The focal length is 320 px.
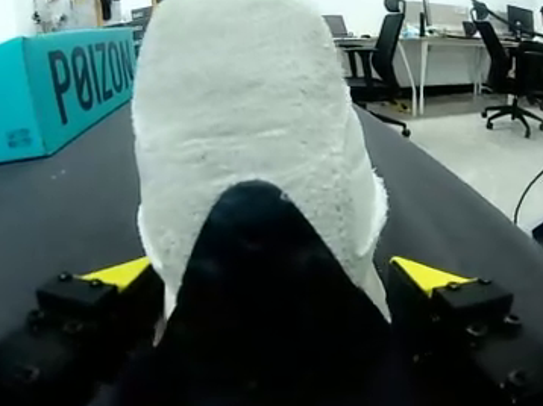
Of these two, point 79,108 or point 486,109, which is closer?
point 79,108

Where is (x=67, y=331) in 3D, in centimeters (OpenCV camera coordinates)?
(-4.7, 3.2, 5.9)

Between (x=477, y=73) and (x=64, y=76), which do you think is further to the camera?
(x=477, y=73)

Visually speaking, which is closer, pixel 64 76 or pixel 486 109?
pixel 64 76

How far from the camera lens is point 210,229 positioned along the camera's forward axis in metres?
0.064

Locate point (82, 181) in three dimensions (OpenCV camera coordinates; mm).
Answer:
(-176, -15, 262)

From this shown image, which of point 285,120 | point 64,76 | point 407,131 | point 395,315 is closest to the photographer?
point 285,120

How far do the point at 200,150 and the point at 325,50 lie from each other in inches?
1.31

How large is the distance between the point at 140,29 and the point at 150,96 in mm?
2988

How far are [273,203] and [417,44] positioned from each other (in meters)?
3.382

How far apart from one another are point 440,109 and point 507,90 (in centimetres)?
87.1

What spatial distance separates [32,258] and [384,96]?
226.9 centimetres

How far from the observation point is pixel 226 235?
2.48 inches

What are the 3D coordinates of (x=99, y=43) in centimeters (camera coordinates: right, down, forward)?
(-30.6, -26.9, 45.1)

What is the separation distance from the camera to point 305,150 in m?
0.063

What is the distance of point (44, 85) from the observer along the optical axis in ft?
1.030

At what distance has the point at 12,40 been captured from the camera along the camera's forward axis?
0.824ft

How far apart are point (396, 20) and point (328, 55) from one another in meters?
2.381

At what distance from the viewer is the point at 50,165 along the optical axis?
306 millimetres

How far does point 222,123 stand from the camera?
0.201 ft

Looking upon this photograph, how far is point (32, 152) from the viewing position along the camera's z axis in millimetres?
326

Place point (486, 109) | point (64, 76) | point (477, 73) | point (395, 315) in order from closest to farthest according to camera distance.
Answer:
1. point (395, 315)
2. point (64, 76)
3. point (486, 109)
4. point (477, 73)

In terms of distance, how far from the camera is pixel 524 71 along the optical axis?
1.784 m
